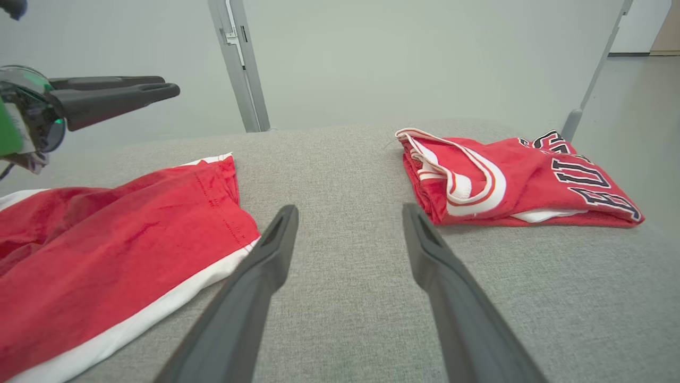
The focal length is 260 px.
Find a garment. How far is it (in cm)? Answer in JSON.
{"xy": [516, 181], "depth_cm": 23.4}
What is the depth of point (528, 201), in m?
0.23
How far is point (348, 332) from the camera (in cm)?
17.2
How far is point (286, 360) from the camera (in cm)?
16.2
